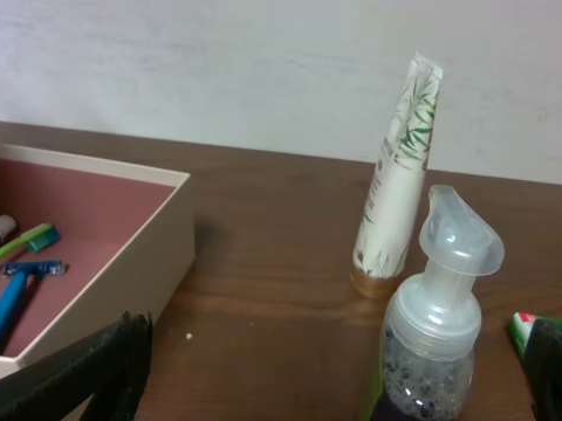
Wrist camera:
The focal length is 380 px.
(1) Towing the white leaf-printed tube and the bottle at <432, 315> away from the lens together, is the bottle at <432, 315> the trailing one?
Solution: yes
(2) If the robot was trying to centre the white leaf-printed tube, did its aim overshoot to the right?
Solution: no
